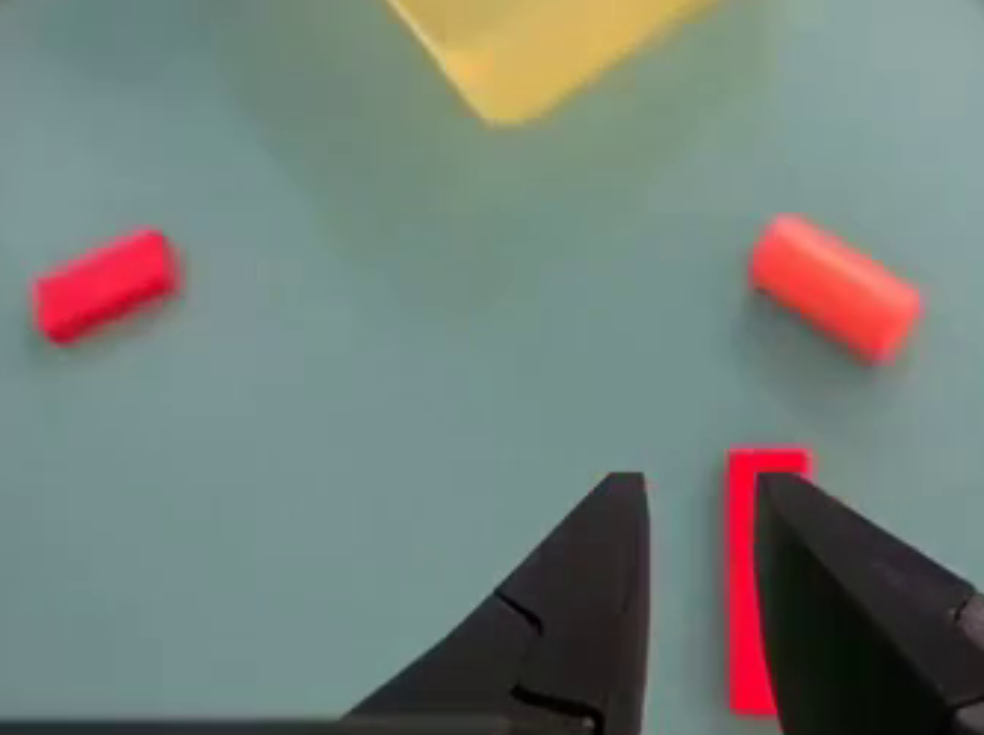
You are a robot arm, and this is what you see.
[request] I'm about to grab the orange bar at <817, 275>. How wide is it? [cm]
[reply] Something like 3.0 cm.
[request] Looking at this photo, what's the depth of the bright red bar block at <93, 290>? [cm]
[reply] Roughly 42.5 cm from the viewpoint.
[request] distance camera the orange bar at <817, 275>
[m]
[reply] Depth: 0.358 m.
